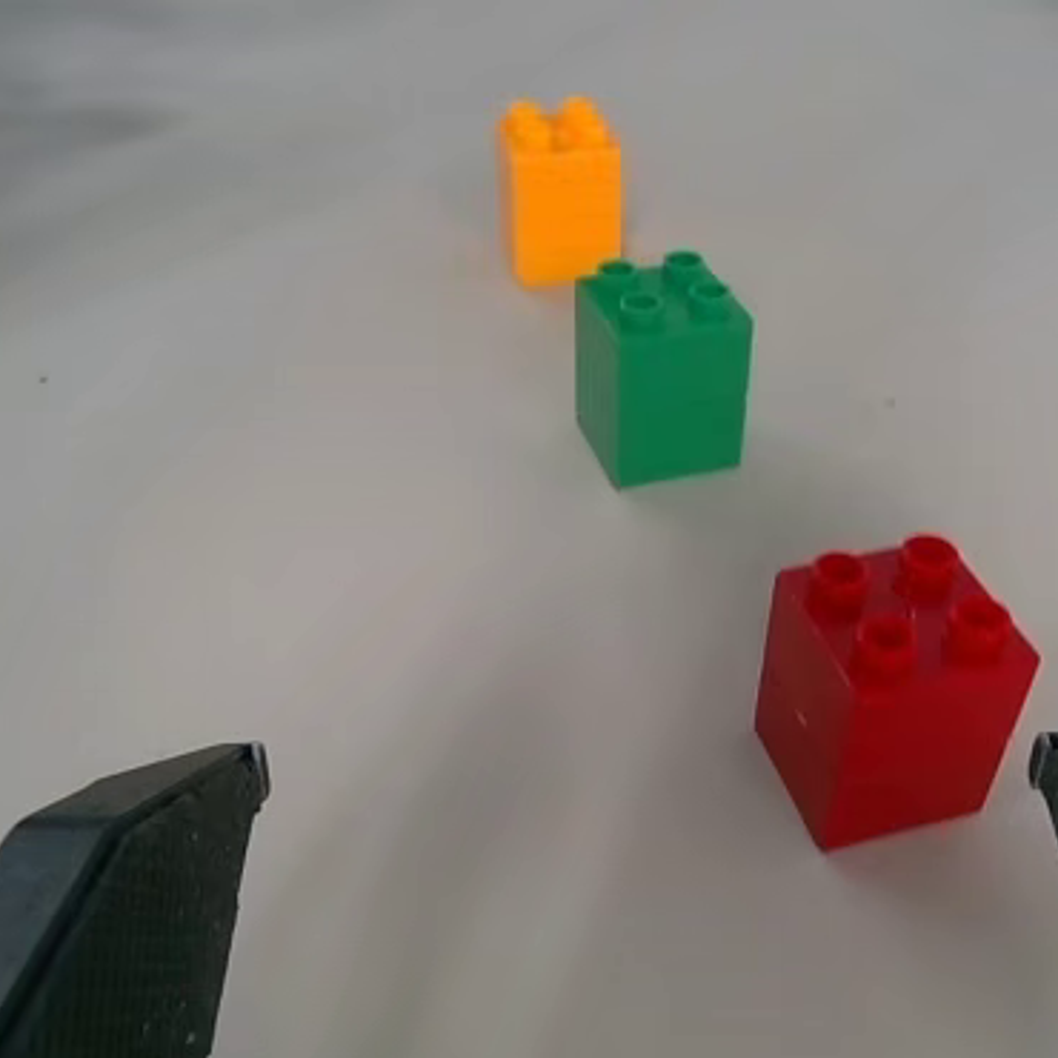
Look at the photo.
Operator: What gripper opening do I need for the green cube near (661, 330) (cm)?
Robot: Approximately 4.1cm
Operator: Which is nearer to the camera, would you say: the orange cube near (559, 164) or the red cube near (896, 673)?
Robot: The red cube
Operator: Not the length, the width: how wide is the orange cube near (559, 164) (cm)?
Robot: Approximately 3.3cm
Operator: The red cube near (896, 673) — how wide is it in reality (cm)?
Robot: Approximately 4.9cm
